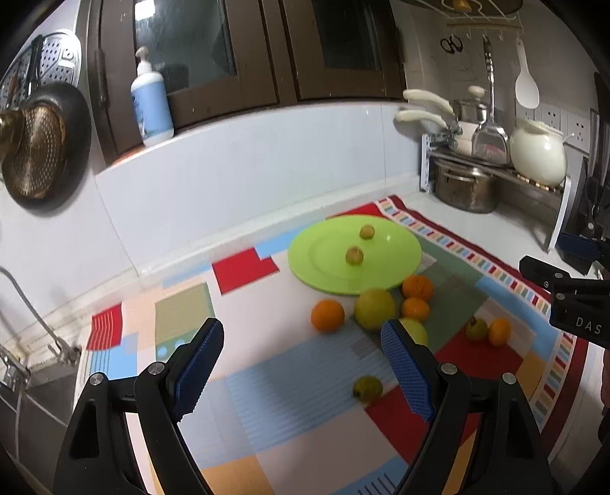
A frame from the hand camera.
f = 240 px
(1) From the viewpoint of this shot, is pixel (186, 379) under 0.16 meters away? (Y/N)
Solution: Y
(2) What's the distance between the lime-green plate located at (324, 263) and the small green fruit located at (367, 387) in m?
Solution: 0.223 meters
(3) Let me know the depth of the lime-green plate located at (324, 263). Answer in m.
Solution: 0.377 meters
(4) Depth reading at the soap pump bottle located at (151, 107) in m?
Solution: 0.257 meters
(5) Report the point-to-point distance between pixel (271, 451) and the multicoloured patchwork mat located at (267, 381). Answer in m.
Solution: 0.081 meters
(6) Who is nearer to the camera, pixel (333, 201) or the small green fruit located at (367, 387)?
Solution: the small green fruit located at (367, 387)
(7) I need to know: is pixel (153, 232) nearer the camera than the multicoloured patchwork mat located at (267, 381) is? (Y/N)
Solution: N
